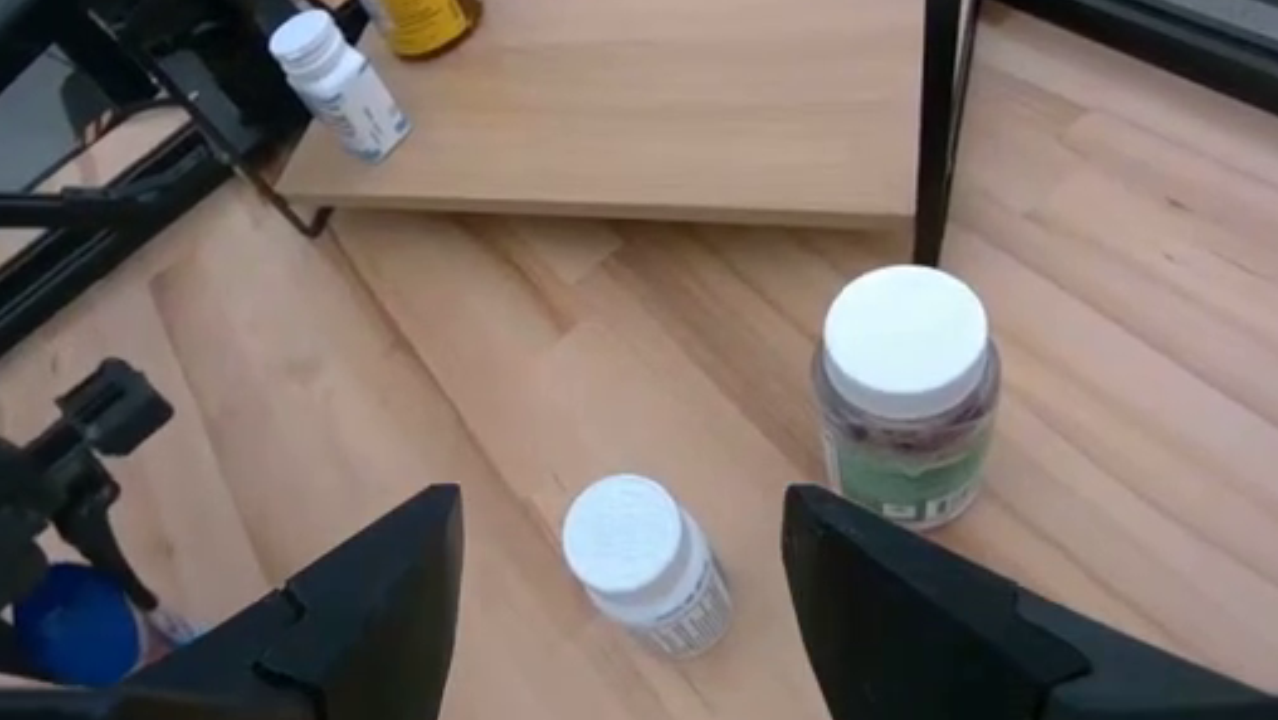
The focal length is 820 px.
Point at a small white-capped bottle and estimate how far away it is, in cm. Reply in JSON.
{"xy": [335, 79], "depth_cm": 46.9}
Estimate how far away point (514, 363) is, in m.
0.458
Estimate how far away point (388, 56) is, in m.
0.566
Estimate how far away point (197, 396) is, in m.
0.537
